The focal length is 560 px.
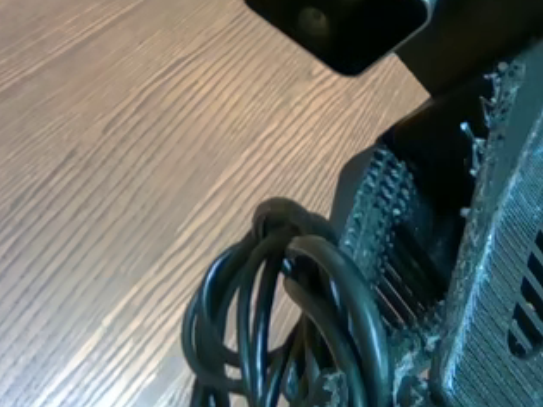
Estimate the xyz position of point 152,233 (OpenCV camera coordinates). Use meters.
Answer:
(-0.095, 0.025, 0.493)

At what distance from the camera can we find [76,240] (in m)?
0.478

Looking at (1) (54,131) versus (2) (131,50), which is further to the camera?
(2) (131,50)

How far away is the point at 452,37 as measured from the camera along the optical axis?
0.509ft

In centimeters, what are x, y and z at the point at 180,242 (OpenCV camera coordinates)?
(-7.3, 3.2, 49.3)

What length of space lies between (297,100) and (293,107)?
0.040ft

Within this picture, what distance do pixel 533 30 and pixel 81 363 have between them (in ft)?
1.237

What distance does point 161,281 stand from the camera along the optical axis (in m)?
0.468

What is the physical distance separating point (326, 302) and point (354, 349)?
13 millimetres

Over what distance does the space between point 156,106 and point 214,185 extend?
0.111 m

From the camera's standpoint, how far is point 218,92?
61.2cm

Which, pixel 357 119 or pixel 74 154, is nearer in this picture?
pixel 74 154

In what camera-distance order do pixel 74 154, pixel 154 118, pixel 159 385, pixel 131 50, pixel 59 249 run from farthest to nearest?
pixel 131 50, pixel 154 118, pixel 74 154, pixel 59 249, pixel 159 385

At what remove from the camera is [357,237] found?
0.146 meters

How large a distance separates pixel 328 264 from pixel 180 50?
1.876ft

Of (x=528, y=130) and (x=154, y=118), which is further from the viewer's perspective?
(x=154, y=118)

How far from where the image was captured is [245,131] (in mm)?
584

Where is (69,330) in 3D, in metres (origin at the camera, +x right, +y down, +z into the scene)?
(-0.140, 0.090, 0.433)

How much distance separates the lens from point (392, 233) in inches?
6.08

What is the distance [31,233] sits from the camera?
0.476 metres

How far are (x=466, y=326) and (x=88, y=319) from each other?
0.394 meters

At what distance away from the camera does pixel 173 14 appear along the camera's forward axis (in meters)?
0.675

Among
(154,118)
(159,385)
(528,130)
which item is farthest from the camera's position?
(154,118)
